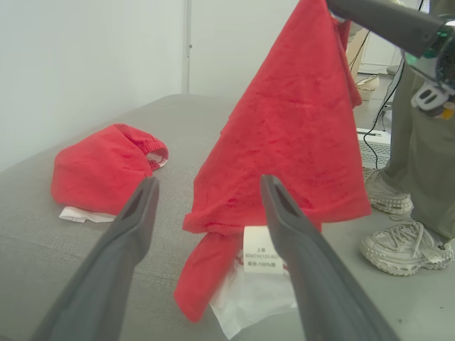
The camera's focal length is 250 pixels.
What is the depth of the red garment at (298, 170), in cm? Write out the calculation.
Actual size ≈ 12.8 cm
Opposite edges: (224, 127), (370, 212)
Apparent size = √((370 − 224)² + (212 − 127)²) = 169 px
Depth = focal length × actual size / apparent size = 250 × 12.8 / 169 = 18.9 cm
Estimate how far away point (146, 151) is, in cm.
47.5
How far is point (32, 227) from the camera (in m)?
0.385
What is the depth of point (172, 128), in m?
0.777
